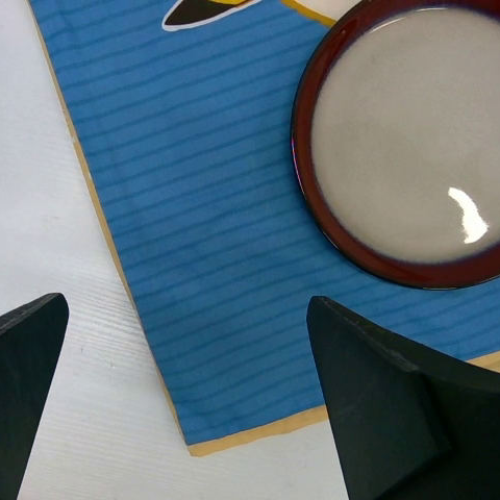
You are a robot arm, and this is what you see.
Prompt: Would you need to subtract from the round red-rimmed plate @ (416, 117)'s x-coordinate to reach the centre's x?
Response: yes

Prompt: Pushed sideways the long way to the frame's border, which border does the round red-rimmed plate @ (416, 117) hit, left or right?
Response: left

